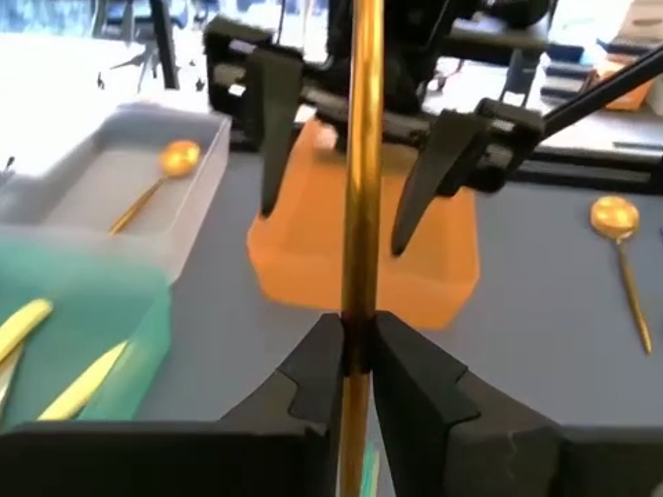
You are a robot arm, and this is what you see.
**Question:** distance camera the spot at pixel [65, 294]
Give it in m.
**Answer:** ~0.369 meters

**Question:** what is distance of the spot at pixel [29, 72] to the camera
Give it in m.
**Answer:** ~2.802 meters

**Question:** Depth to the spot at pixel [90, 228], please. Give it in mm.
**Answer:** ~445 millimeters

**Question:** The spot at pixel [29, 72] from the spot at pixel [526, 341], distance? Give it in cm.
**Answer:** ~344.2 centimeters

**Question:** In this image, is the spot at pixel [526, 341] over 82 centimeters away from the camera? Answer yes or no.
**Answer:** no

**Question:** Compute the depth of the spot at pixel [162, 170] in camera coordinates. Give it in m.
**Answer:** ~0.531 meters

